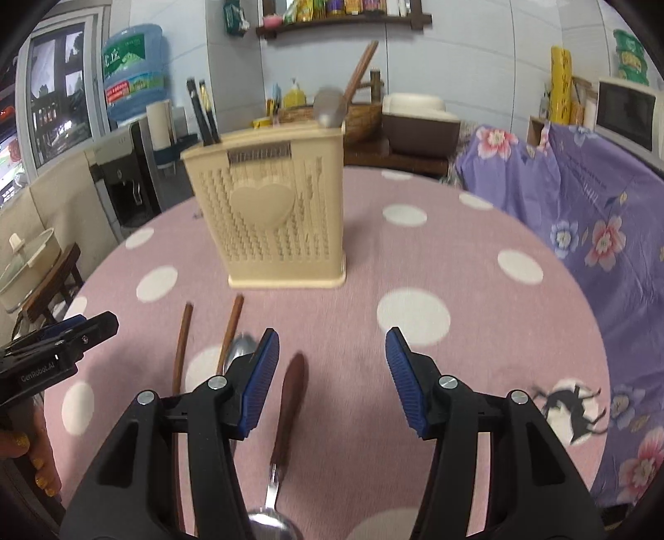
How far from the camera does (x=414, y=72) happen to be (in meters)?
0.81

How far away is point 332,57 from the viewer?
844mm

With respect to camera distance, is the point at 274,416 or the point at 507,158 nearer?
the point at 274,416

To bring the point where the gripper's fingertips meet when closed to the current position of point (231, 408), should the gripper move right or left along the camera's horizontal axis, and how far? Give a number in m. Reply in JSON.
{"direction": "left", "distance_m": 0.033}

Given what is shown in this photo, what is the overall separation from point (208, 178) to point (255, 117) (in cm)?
103.9

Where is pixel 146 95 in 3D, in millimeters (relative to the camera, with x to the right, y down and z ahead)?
(-666, -620, 567)

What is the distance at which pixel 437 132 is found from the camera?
1.879ft

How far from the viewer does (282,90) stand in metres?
0.98

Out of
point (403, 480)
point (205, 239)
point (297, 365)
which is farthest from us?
point (205, 239)

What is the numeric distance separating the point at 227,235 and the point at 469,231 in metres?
0.33

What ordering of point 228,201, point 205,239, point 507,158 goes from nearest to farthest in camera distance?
1. point 228,201
2. point 205,239
3. point 507,158

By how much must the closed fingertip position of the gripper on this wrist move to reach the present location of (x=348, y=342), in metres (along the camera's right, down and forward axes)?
(0.013, 0.027, 0.082)

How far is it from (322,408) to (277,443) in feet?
0.14

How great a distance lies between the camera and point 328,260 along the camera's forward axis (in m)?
0.25

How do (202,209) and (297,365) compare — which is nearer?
(297,365)

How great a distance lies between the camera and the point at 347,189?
47.0 cm

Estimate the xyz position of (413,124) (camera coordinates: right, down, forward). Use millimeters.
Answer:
(216, -379, 574)

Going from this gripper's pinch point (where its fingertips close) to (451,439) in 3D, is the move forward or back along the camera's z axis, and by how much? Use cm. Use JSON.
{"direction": "back", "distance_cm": 7.8}

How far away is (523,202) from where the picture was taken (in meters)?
0.55

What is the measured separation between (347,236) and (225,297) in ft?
0.58

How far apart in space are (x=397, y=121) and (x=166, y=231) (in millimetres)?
617

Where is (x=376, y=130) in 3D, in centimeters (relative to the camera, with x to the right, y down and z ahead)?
(15.1, -47.0, 77.3)

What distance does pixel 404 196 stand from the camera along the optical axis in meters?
0.44

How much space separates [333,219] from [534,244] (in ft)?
1.08

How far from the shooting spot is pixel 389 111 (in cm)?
59.5

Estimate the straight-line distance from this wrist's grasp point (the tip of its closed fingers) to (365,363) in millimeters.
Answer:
81

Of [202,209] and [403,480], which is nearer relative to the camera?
[403,480]
